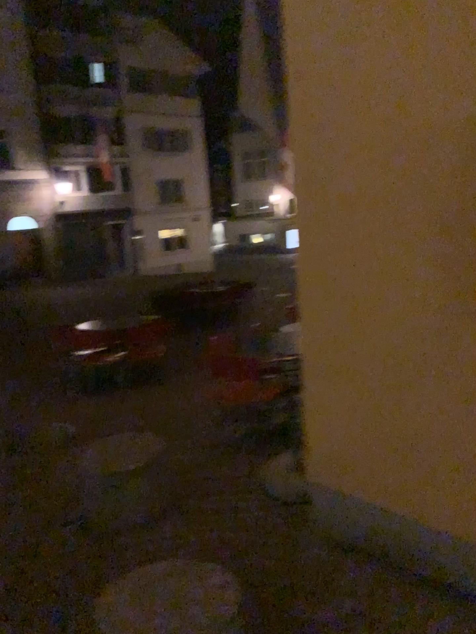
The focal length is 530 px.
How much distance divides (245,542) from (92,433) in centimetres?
227

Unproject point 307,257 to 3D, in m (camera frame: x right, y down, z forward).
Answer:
(0.32, -0.24, 2.40)

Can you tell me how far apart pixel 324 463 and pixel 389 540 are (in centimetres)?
43

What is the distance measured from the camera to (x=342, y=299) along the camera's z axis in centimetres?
231

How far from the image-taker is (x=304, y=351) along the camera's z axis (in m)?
2.54

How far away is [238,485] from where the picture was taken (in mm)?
3369

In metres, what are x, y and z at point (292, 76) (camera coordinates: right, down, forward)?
(0.23, -0.99, 2.24)

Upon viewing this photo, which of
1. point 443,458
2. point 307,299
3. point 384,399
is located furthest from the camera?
point 307,299

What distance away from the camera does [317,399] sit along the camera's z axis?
8.27 feet

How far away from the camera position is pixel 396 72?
1.93 m

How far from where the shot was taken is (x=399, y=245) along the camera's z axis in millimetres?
2061

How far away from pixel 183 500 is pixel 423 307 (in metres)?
1.98

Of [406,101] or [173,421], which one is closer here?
[406,101]

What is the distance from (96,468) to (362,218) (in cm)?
195

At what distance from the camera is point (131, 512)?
2.96 meters

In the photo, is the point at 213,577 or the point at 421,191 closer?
the point at 213,577

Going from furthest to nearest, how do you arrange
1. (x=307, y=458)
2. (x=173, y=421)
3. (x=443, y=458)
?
(x=173, y=421), (x=307, y=458), (x=443, y=458)

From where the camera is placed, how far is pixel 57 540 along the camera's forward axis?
285 centimetres

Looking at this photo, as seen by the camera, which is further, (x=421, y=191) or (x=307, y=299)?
(x=307, y=299)

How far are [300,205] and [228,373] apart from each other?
1.94 m

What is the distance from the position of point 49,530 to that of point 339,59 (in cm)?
280

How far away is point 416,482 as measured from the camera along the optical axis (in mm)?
2211

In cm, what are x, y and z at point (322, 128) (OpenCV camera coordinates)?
(35, -75, 219)
